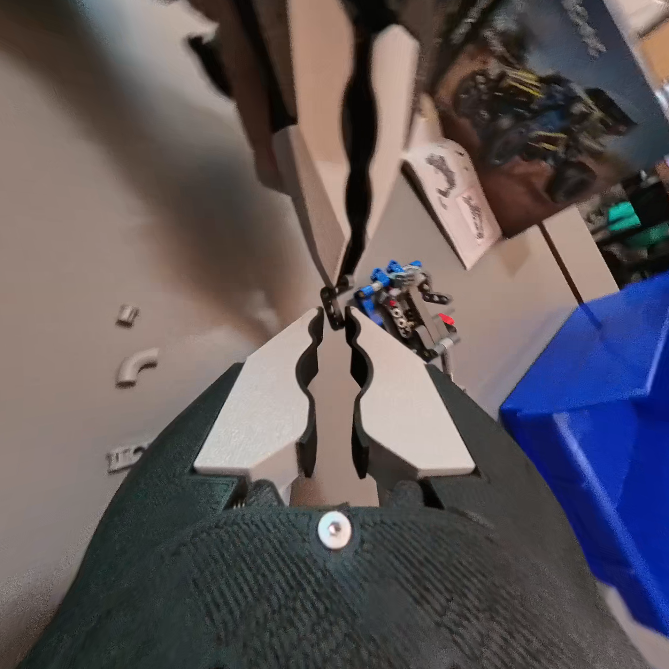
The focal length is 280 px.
Can you tell if the spot at (456, 457) is more than 0.04 meters away from the camera? Write 1 for yes and 0 for no. -> 1
quick q: the spot at (642, 191) farther from cam than the spot at (541, 63)? Write 1 for yes and 0 for no. -> 1
i need the depth for the spot at (287, 118)
Report lengths in metres. -> 0.093
